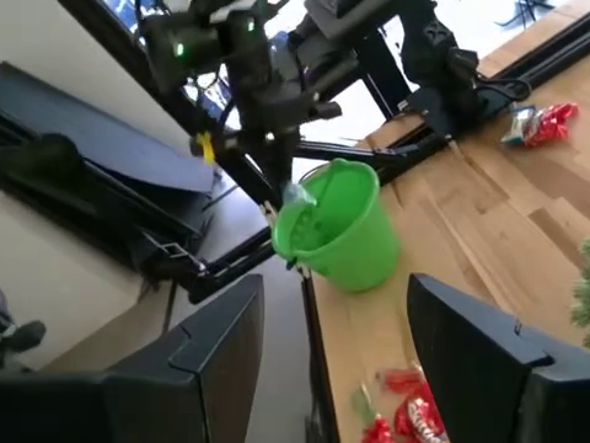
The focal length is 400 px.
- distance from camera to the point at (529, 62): 2.2 feet.
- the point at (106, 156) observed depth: 9.2 feet.
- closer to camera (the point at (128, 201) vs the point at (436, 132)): The point at (436, 132).
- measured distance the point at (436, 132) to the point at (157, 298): 9.0 feet.
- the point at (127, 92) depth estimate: 10.8 feet.
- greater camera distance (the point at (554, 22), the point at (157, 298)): The point at (157, 298).
